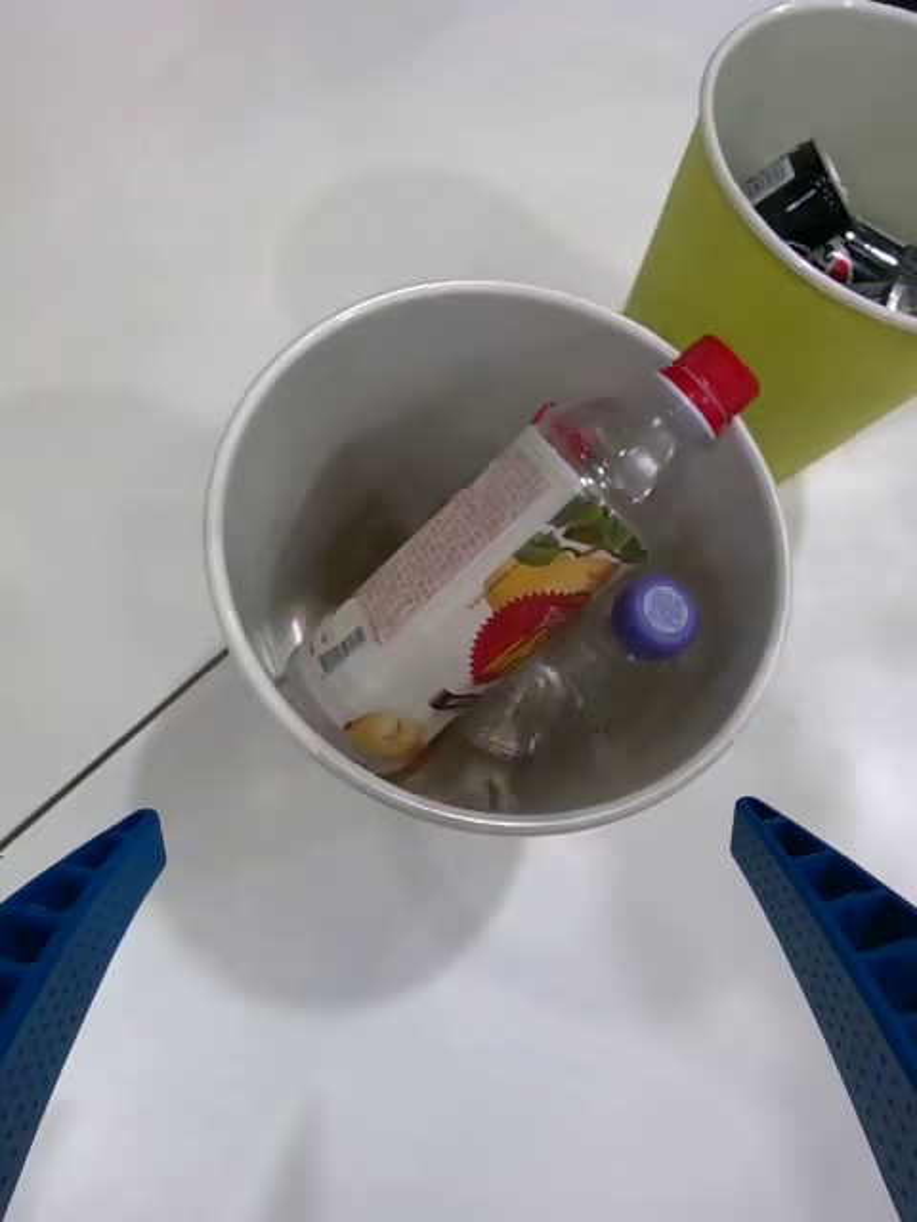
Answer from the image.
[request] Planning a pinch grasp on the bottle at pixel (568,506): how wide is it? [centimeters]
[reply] 6.1 centimeters
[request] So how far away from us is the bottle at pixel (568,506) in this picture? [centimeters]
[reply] 25.9 centimeters
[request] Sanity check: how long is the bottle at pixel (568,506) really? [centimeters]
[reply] 20.4 centimeters
